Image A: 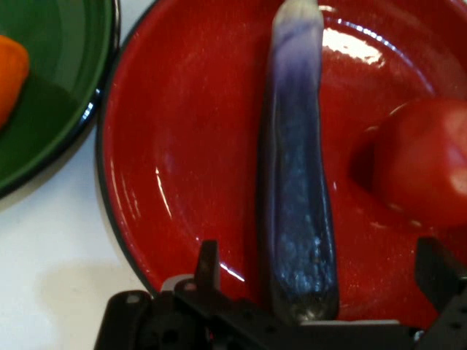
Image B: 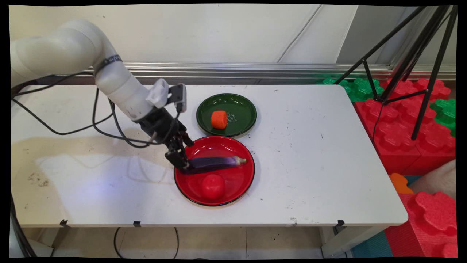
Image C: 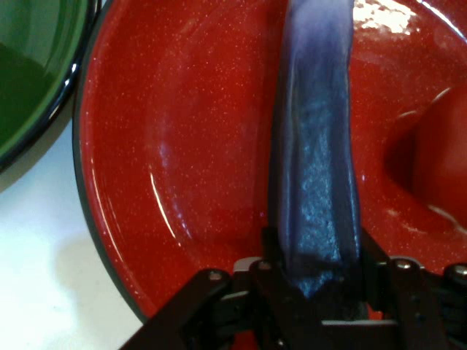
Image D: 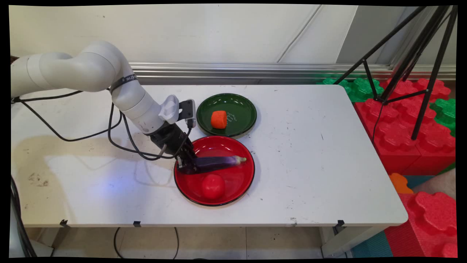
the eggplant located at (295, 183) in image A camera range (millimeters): 230
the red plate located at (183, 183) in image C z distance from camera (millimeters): 214
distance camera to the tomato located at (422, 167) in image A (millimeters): 227
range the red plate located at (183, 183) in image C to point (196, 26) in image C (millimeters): 78
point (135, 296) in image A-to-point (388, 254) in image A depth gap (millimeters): 145
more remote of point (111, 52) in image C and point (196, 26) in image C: point (196, 26) in image C
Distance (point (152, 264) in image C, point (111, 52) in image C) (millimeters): 93
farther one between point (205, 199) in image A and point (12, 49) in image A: point (205, 199) in image A
